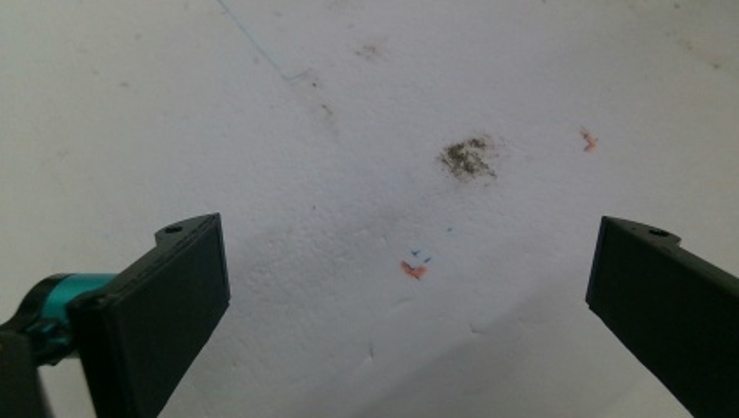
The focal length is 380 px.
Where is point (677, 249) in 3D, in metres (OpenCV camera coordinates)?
(0.062, 0.008, 0.075)

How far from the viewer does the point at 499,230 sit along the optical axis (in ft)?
0.481

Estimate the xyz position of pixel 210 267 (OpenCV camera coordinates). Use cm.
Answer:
(-3.6, 1.3, 8.6)

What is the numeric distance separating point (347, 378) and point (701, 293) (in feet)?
0.312

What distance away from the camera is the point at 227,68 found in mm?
179

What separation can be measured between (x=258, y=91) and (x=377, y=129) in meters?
0.058

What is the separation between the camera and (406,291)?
13.5 centimetres

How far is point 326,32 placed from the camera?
192mm

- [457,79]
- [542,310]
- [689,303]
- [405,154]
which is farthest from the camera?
[457,79]

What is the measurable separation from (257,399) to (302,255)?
0.161 feet

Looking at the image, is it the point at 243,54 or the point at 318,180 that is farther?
the point at 243,54

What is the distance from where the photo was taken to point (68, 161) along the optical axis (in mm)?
153

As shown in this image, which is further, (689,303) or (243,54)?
(243,54)

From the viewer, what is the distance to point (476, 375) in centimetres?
12.4

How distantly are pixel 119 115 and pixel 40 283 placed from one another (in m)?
0.117

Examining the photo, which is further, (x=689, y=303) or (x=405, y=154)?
(x=405, y=154)

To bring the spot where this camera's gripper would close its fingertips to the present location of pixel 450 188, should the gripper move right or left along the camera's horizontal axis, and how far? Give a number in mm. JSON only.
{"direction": "right", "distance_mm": 23}

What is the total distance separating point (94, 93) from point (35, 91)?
0.085ft

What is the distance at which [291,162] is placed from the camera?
15.7 centimetres

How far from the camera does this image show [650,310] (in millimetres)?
77

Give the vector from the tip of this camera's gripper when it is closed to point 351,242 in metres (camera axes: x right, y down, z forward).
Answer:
(-0.017, 0.005, 0.029)

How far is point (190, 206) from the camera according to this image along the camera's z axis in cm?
14.6

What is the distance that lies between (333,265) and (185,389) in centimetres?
6.1

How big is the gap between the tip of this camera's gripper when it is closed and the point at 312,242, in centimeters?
4.2

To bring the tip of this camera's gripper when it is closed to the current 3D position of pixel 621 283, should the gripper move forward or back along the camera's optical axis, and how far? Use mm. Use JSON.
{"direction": "back", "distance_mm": 28}

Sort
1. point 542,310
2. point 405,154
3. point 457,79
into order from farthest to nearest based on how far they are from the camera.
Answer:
point 457,79
point 405,154
point 542,310

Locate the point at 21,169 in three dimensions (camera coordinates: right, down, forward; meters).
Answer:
(-0.140, -0.016, 0.151)
